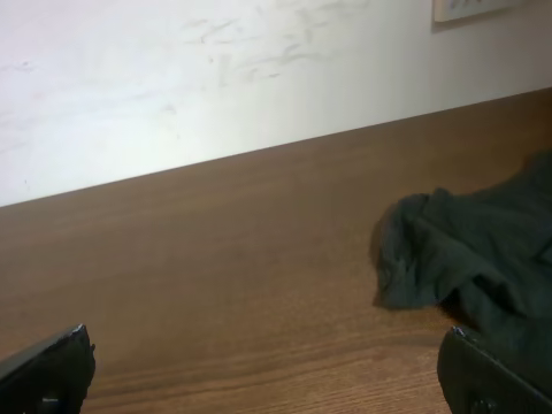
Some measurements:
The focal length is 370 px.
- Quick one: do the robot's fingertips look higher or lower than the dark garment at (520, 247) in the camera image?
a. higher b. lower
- b
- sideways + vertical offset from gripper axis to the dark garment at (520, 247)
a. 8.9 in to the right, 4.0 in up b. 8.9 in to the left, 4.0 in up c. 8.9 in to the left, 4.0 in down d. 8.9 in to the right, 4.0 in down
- d
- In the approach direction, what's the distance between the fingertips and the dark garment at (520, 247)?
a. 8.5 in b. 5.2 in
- a
